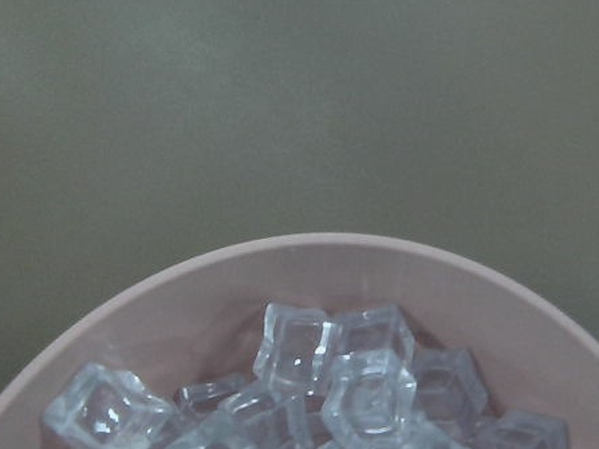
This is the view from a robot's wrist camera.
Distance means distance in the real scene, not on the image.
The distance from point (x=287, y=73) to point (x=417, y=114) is 71 millimeters.
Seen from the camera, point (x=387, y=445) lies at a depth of 181 millimeters.
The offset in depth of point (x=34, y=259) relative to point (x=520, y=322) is 104 millimeters.
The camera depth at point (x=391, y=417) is 185 millimeters.
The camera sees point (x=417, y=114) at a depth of 323 millimeters.
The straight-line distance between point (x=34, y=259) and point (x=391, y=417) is 179 millimeters.
